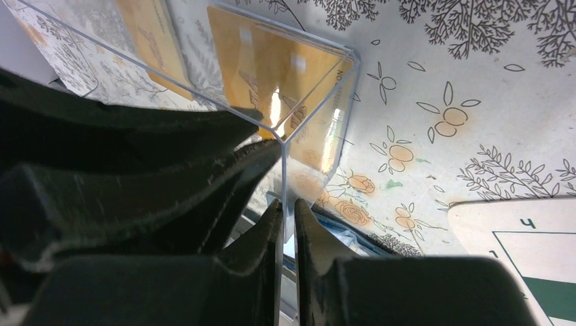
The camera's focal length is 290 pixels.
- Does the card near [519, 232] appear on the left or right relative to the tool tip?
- right
